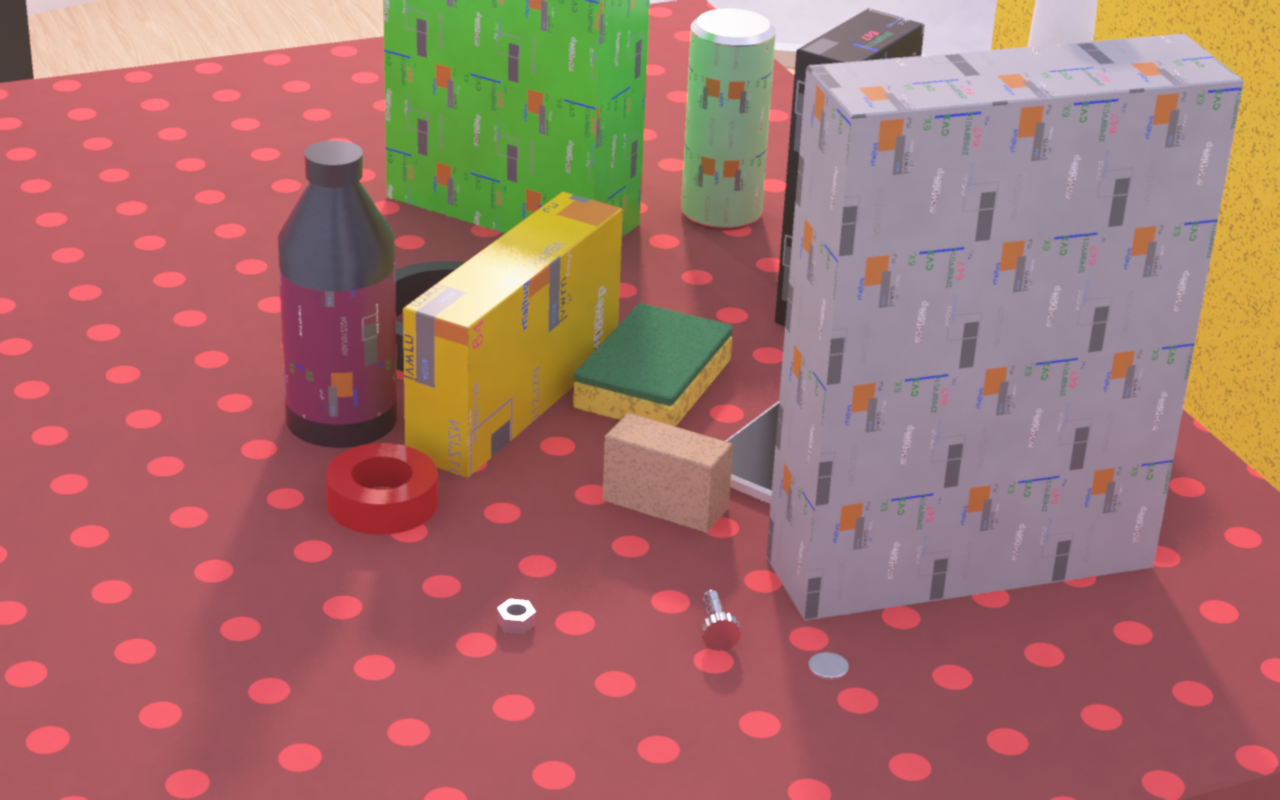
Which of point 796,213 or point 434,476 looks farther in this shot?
point 434,476

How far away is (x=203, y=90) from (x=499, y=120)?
310mm

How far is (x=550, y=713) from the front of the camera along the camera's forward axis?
3.574ft

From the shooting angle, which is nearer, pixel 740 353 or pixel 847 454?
pixel 847 454

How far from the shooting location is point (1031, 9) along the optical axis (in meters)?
1.949

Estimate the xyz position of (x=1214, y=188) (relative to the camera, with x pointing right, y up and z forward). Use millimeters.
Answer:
(268, 99, 1096)

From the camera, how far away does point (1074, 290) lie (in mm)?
1103

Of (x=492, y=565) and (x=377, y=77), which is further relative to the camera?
(x=377, y=77)

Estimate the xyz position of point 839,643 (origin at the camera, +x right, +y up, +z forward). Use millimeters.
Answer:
(97, -118, 1144)

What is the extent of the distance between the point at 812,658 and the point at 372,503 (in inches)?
9.47

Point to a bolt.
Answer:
(719, 625)

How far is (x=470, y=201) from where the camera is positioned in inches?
59.22

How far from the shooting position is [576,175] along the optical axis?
145.2 cm

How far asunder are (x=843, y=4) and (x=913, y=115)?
168.4 cm

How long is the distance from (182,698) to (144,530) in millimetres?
142

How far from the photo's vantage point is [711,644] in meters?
1.132

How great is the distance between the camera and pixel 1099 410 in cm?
114.5

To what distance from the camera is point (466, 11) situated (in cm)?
143.9
